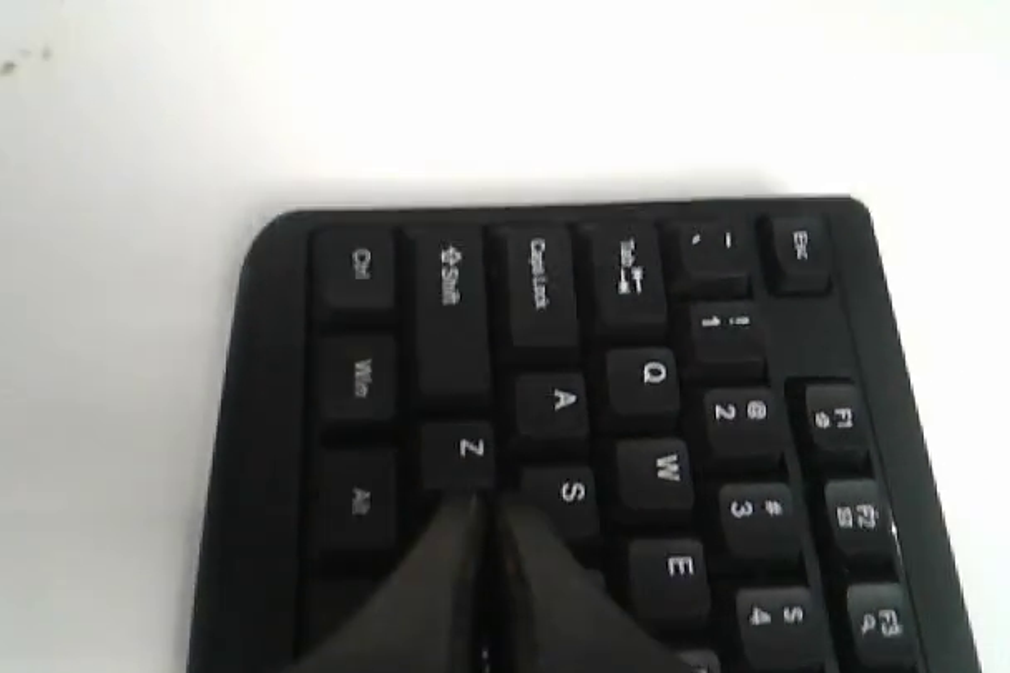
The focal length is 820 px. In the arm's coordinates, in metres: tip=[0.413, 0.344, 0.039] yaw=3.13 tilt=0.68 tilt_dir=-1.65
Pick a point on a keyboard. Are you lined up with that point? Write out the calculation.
Keyboard: at (447, 299)
Where the gripper would land, going straight down: (466, 606)
Error right in the image ≈ -0.006 m
Error up in the image ≈ 0.060 m
Image right, in the arm's axes = (cos(yaw), sin(yaw)) = (cos(3.13), sin(3.13)) = (-1.000, 0.012)
Image up, in the arm's axes = (-sin(yaw), cos(yaw)) = (-0.012, -1.000)
Move = error right · image right + error up · image up = -0.006 · (-1.000, 0.012) + 0.060 · (-0.012, -1.000) = (0.005, -0.060) m
Target = tip + move = (0.413, 0.344) + (0.005, -0.060) = (0.418, 0.284) m
Distance to move = √(0.005² + (-0.060)²) = 0.060 m
Lined up (within 0.02 m)? 0.060 ≥ 0.02, so no
